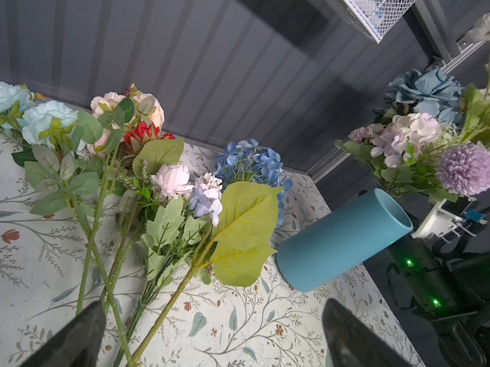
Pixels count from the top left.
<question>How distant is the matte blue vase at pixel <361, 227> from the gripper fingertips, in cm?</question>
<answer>32.6 cm</answer>
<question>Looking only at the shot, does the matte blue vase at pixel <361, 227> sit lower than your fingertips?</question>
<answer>no</answer>
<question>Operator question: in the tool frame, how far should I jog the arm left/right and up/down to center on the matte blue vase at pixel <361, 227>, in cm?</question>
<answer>right: 22.7 cm, down: 11.2 cm</answer>
